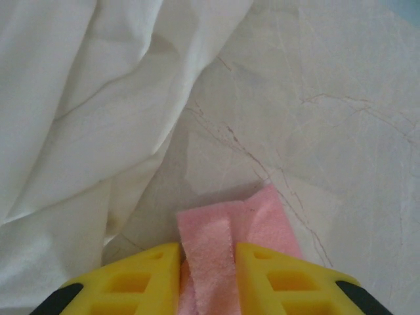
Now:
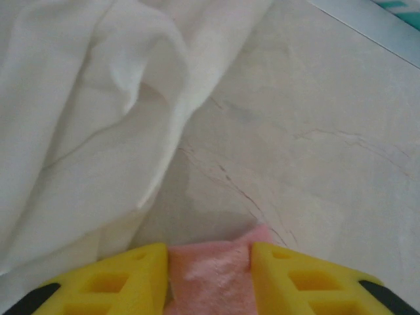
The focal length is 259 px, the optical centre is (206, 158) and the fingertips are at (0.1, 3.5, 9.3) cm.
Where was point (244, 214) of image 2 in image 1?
[250, 175]
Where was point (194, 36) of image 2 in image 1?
out of view
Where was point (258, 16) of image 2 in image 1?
out of view
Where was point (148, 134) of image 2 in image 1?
[159, 87]
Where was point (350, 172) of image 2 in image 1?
[355, 137]
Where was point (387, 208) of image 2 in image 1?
[390, 174]
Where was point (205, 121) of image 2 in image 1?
[213, 81]
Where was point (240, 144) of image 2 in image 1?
[248, 105]
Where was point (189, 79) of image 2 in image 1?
[200, 33]
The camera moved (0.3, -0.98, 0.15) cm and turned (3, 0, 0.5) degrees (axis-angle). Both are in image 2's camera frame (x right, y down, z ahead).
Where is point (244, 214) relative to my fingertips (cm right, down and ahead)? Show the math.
In image 1: (250, 175)
Lens distortion: small
Corrected for the turn = (250, 175) rotated by (-3, 0, -0.5) degrees = (250, 188)
Disparity in y = 188 − 214 = -26 px
Pixels from centre = 188 − 158 = 30 px
Depth = (focal length × move down − pixels from centre × move ahead) / disparity = (259 × (-0.98) − 30 × 0.15) / (-26) = (-253.82 − 4.5) / (-26) = -258.32 / (-26) = 9.9 cm
Right of the camera = (x − centre x) × depth / focal length = (244 − 206) × 9.9 / 259 = 1.5 cm
Down from the camera = (y − centre y) × depth / focal length = (214 − 158) × 9.9 / 259 = 2.1 cm
Offset = (right, down, depth) − fingertips = (1.5, 2.1, 9.9) − (0.1, 3.5, 9.3) = (1.4, -1.4, 0.6) cm
If I closed now, would that point be between the fingertips? maybe
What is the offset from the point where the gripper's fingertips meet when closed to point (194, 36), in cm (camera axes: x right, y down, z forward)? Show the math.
In image 1: out of view, so can't triangulate
Estimated depth ≈ 7.7 cm
Right of the camera = (x − centre x) × depth / focal length = (194 − 206) × 7.7 / 259 = -0.4 cm
Down from the camera = (y − centre y) × depth / focal length = (36 − 158) × 7.7 / 259 = -3.6 cm
Offset = (right, down, depth) − fingertips = (-0.4, -3.6, 7.7) − (0.1, 3.5, 9.3) = (-0.5, -7.1, -1.6) cm
If I closed now, would that point be between the fingertips? no
